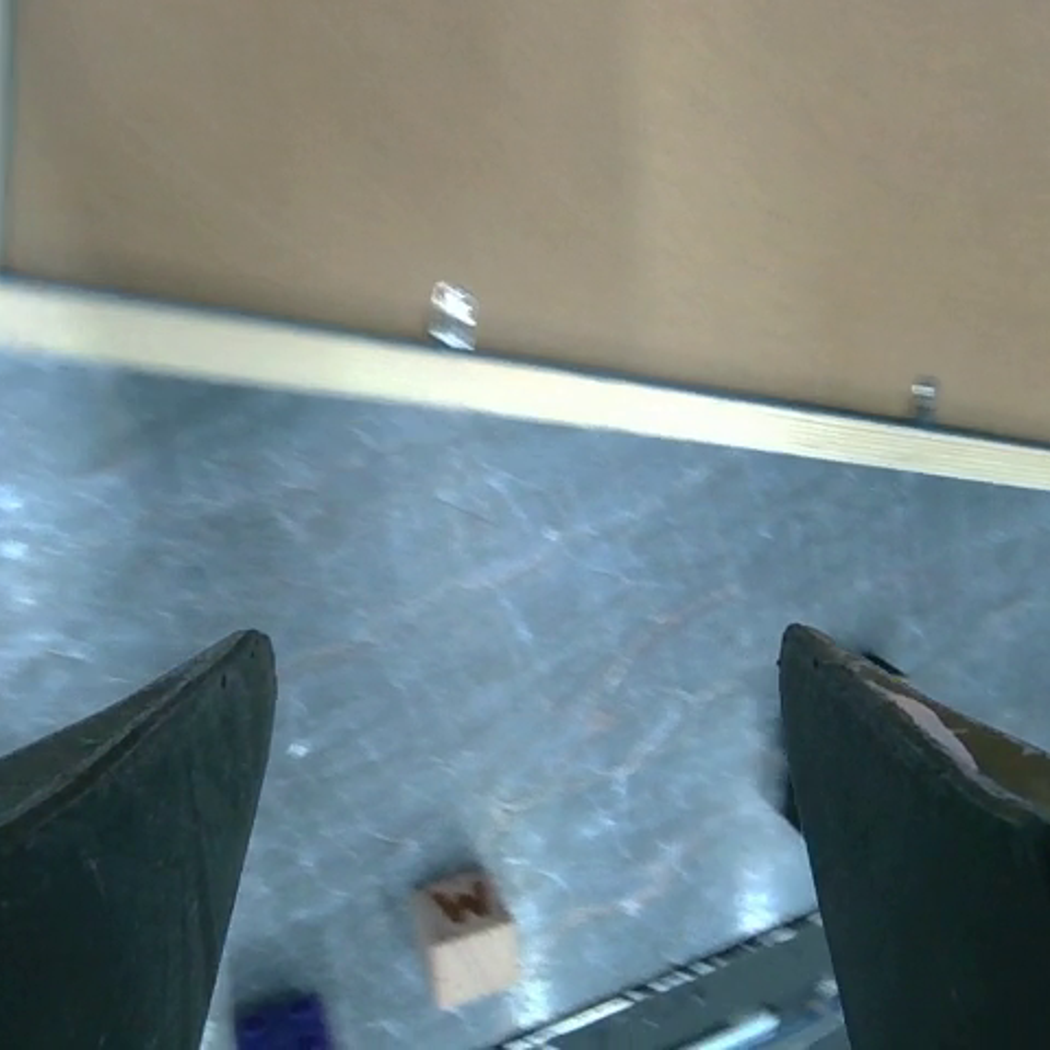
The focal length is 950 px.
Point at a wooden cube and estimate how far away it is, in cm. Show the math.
Pixel: (464, 930)
Edge pixels: (421, 947), (512, 924)
Apparent span = √((512 − 421)² + (947 − 924)²) = 94 px
True span ≈ 3.1 cm
Distance = focal length × true span / apparent span = 950 × 3.1 / 94 = 31.3 cm
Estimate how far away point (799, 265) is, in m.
0.301
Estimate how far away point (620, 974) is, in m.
0.391
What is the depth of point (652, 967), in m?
0.398
